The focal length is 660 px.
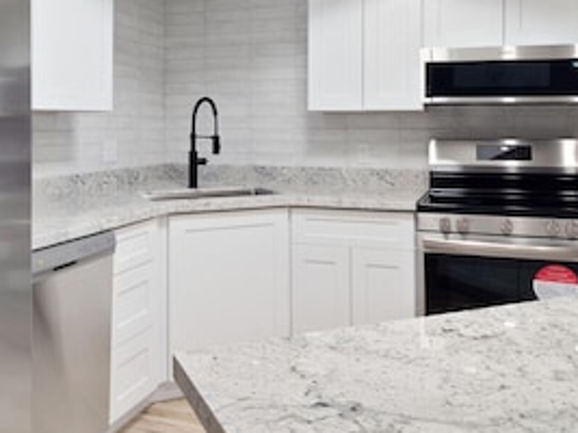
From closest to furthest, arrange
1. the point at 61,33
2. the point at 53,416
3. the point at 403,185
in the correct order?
the point at 53,416 → the point at 61,33 → the point at 403,185

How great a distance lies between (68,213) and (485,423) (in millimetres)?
2405

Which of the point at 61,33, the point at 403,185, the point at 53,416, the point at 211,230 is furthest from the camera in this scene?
the point at 403,185

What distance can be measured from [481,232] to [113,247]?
1.62 m

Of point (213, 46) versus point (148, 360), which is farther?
point (213, 46)

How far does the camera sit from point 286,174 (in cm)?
394

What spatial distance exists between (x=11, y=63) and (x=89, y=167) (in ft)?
5.78

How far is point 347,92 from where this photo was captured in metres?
3.53

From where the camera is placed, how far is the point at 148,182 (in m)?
3.93

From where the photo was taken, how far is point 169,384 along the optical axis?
10.4 ft

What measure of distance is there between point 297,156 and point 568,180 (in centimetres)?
147

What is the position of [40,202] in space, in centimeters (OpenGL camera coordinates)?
(-113, 7, -293)

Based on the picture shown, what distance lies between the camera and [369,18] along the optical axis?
11.4ft

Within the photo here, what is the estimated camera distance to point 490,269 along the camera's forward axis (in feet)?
9.94

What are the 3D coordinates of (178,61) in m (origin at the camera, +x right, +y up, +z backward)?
(-0.70, 0.98, -4.06)

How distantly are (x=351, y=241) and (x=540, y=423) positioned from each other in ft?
8.32

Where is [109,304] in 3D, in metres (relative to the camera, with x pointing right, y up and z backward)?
(-0.69, -0.33, -2.52)

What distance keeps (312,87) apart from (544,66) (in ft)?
3.80

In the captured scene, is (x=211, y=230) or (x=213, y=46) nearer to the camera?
(x=211, y=230)

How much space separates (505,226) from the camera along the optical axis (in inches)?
117

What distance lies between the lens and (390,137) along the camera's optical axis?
3.78 meters

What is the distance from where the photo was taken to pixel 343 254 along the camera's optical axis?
10.8 feet

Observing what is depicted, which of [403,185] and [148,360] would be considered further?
[403,185]
